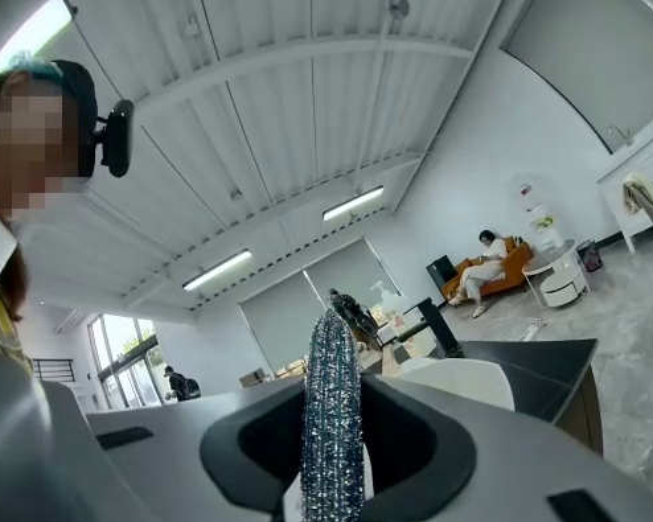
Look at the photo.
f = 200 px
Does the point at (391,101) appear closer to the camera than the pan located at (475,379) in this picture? nope
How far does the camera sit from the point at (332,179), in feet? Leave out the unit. 9.7
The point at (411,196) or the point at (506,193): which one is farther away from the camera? point at (411,196)
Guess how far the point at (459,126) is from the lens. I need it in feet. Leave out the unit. 7.5
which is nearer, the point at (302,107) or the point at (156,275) point at (302,107)
